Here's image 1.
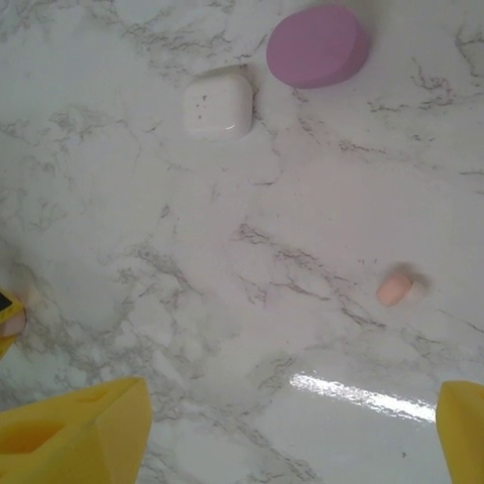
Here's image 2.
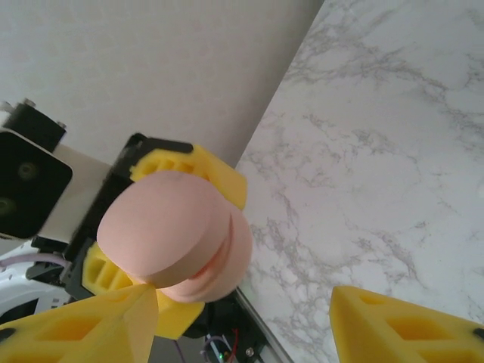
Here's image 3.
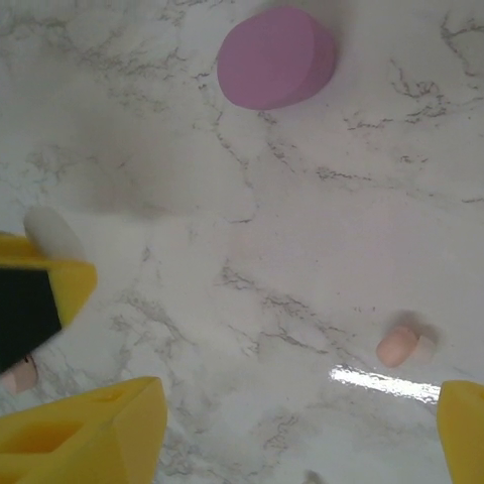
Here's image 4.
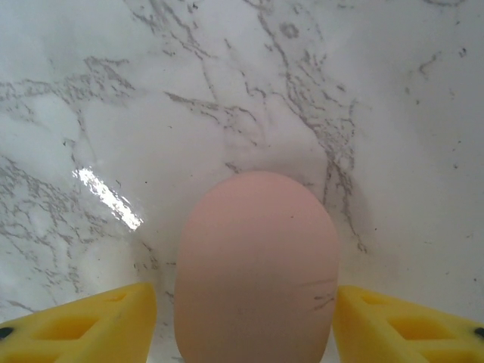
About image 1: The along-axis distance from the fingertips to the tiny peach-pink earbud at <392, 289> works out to 12 centimeters.
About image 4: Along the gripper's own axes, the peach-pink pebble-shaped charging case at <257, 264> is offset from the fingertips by 0 centimeters to the right, 2 centimeters up and 1 centimeter back.
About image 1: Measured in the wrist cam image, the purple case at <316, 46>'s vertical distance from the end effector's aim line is 8 centimeters up.
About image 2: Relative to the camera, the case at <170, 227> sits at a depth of 9 centimeters.
